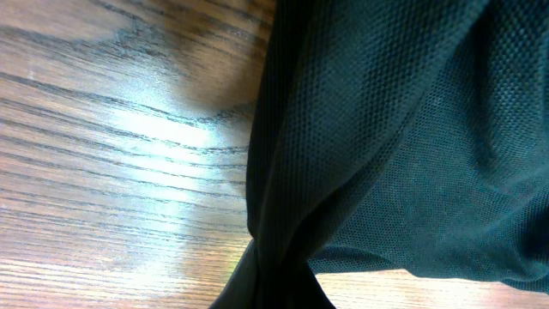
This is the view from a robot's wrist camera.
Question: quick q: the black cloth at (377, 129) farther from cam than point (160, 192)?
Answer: no

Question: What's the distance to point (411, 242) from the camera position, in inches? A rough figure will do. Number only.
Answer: 5

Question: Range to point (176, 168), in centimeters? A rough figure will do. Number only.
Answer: 9

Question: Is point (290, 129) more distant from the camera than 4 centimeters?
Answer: yes

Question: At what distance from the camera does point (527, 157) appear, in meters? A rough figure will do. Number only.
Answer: 0.10

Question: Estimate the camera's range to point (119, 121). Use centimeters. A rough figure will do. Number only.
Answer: 8

